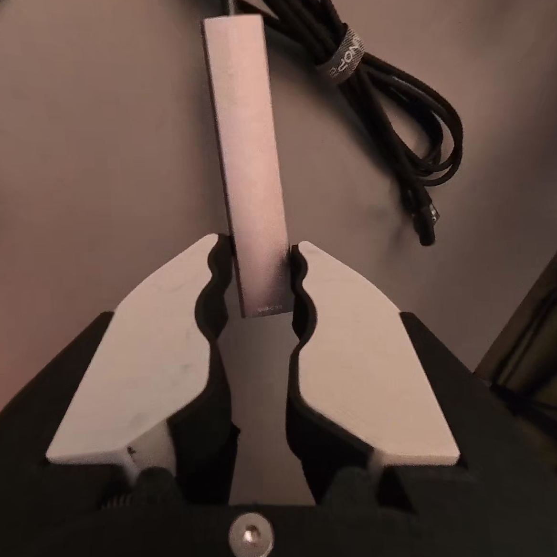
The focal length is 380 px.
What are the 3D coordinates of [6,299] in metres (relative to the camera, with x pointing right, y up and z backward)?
(-0.113, -0.009, -0.154)

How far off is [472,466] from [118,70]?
0.546ft

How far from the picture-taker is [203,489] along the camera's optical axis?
0.784 ft

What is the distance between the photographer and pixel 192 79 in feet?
0.518

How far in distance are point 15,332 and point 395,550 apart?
0.169m

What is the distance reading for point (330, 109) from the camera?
7.53 inches

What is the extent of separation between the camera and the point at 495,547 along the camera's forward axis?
0.054 metres

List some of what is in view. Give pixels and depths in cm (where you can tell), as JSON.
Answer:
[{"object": "slim silver hub", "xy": [241, 129], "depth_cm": 13.0}, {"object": "grey table", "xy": [53, 257], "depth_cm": 15.7}, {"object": "bundled black cable", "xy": [351, 49]}]

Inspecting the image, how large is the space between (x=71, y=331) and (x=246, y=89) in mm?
128

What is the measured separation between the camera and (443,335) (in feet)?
0.980

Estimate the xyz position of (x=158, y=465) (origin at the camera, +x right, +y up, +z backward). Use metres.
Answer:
(-0.021, -0.032, -0.066)

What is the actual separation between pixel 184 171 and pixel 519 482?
15.6cm

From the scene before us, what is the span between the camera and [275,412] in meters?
0.246

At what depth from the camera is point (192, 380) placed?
76 millimetres

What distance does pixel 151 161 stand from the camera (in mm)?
161
